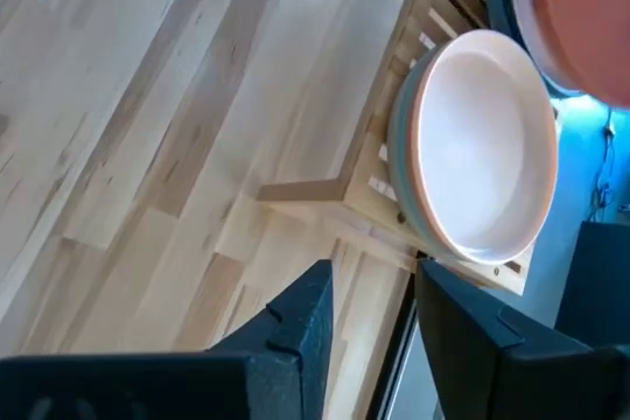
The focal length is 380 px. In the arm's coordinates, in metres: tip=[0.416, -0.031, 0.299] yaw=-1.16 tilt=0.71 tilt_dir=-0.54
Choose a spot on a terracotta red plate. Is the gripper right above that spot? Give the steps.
Terracotta red plate: at (628, 44)
Where the gripper would land: (170, 237)
Offset right in the image ≈ 0.300 m
Offset up in the image ≈ 0.162 m
Image right, in the arm's axes = (cos(yaw), sin(yaw)) = (cos(-1.16), sin(-1.16)) = (0.399, -0.917)
Image up, in the arm's axes = (-sin(yaw), cos(yaw)) = (0.917, 0.399)
Move = offset right × image right + offset up × image up = 0.300 × (0.399, -0.917) + 0.162 × (0.917, 0.399) = (0.268, -0.210) m
Goal = tip + move = (0.416, -0.031) + (0.268, -0.210) = (0.684, -0.241) m
Length of the move = √(0.268² + (-0.210)²) = 0.340 m
Lined up (within 0.02 m)? 0.340 ≥ 0.02, so no
